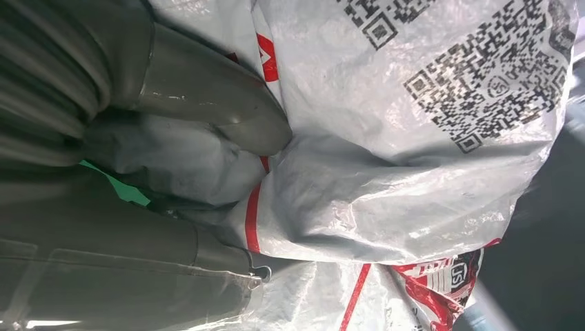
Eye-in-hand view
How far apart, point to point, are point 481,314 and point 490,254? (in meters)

0.040 m or so.

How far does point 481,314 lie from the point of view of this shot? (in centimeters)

Roughly 18.7 cm from the viewpoint.

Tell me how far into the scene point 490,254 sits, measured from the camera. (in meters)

It's 0.201 m away.

